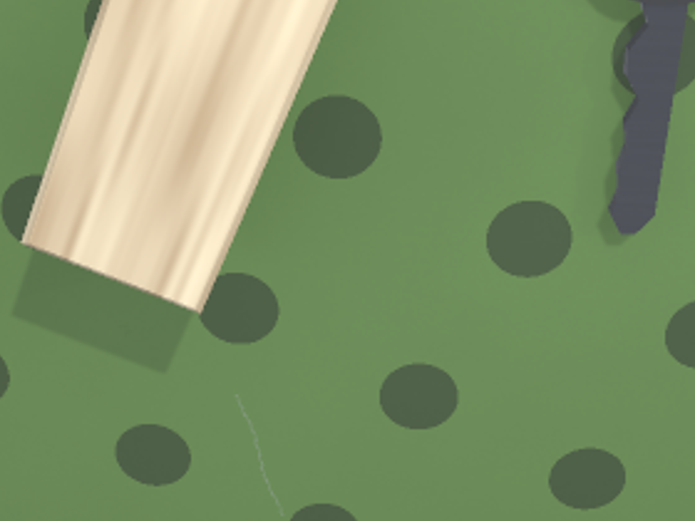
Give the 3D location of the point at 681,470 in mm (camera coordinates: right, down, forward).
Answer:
(54, 34, 176)

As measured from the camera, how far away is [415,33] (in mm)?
146

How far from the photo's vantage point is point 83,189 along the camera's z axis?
5.35 inches

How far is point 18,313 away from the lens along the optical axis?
0.553 feet

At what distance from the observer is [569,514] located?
0.595ft

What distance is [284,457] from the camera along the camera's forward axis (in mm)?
179

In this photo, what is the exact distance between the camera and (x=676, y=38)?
0.466 ft

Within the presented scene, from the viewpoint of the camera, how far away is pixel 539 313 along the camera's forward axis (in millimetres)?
164

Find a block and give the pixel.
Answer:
(212, 16)

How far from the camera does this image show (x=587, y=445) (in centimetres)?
17.5
